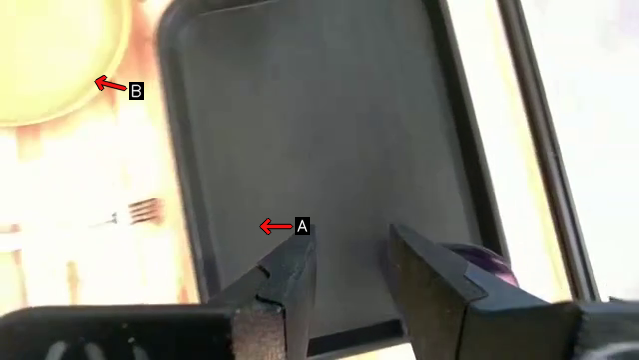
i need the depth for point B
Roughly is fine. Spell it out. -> Three hundred ninety-two millimetres
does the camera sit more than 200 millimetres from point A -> Yes
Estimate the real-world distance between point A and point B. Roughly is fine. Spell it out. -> Two hundred seventy millimetres
